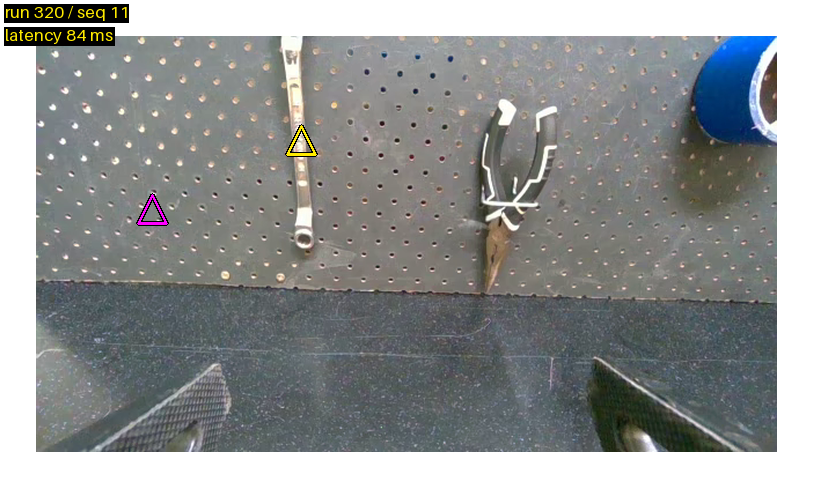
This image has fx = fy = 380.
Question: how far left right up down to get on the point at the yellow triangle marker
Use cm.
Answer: Left 9.2 cm, up 1.5 cm

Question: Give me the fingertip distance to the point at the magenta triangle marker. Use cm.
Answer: ~32.5 cm

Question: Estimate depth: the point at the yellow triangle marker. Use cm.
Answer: ~29.8 cm

